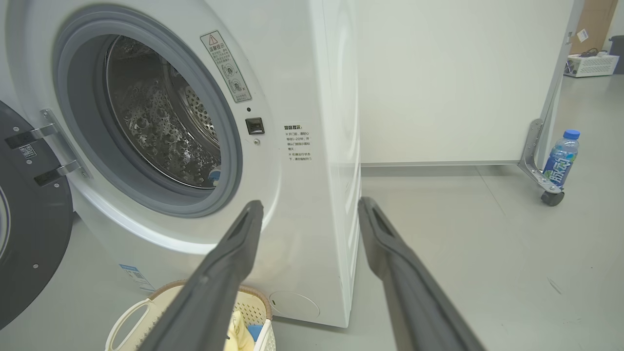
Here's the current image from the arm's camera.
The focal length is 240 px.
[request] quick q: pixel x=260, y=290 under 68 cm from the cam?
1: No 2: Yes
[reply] 2: Yes
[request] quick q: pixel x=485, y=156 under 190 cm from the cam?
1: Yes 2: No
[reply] 1: Yes
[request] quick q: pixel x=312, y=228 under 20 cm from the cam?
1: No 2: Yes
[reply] 1: No
